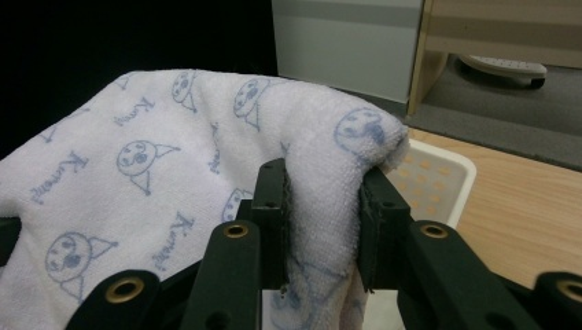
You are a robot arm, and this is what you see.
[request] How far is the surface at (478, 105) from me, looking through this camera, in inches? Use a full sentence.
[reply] Along the camera's viewing axis, the surface at (478, 105) is 55.4 inches out.
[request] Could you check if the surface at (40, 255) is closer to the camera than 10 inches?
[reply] yep
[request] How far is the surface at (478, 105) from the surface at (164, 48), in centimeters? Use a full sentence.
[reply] The 3D distance between the surface at (478, 105) and the surface at (164, 48) comes to 138.0 centimeters.
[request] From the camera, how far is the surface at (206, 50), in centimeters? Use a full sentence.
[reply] The z-distance from the camera to the surface at (206, 50) is 112.2 centimeters.
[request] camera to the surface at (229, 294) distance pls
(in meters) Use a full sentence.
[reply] The surface at (229, 294) appears at a camera distance of 0.051 meters.
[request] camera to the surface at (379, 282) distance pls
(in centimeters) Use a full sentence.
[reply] The surface at (379, 282) appears at a camera distance of 7.8 centimeters.
